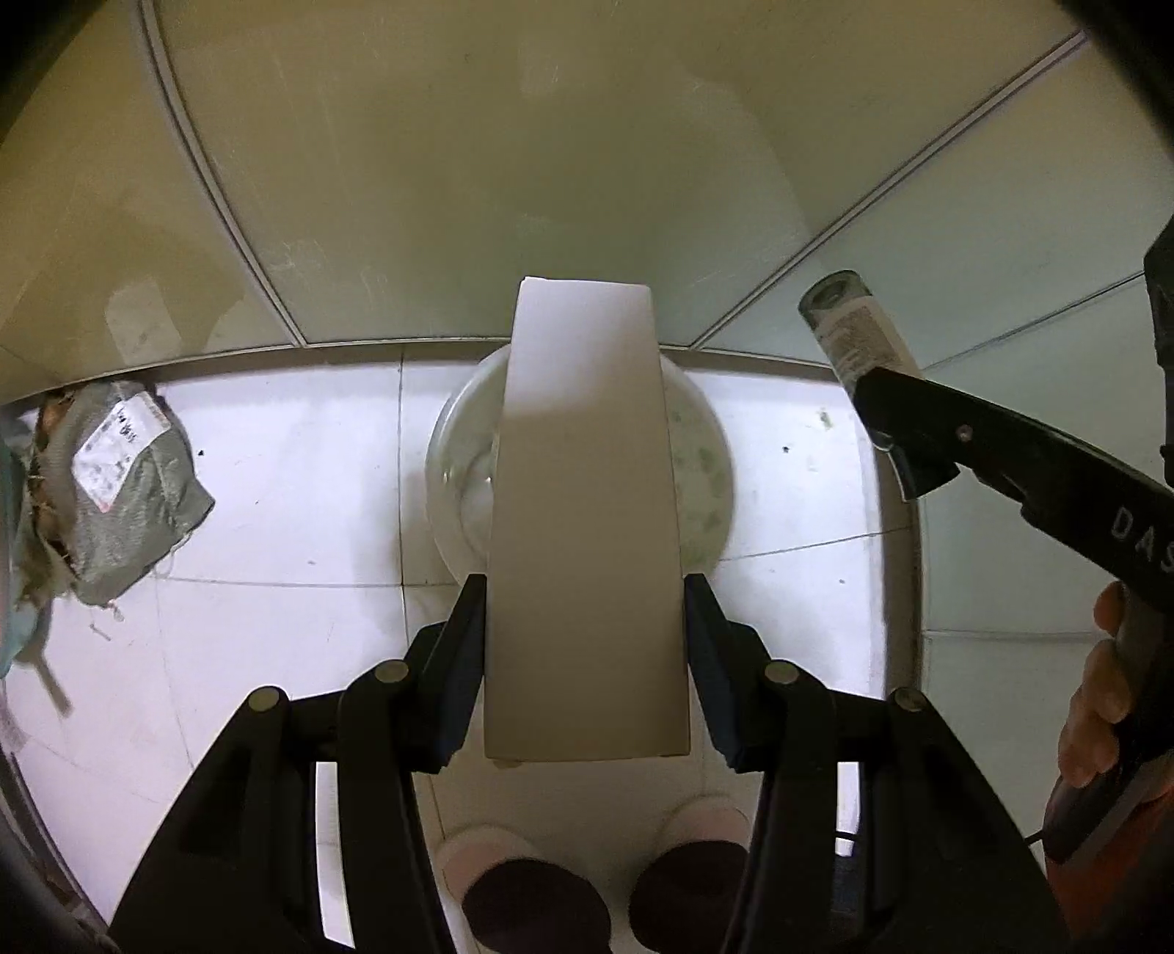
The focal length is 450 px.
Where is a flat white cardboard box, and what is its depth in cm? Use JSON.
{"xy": [587, 529], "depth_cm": 11.4}
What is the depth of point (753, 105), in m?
0.136
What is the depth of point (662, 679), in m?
0.100
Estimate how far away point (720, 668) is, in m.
0.081
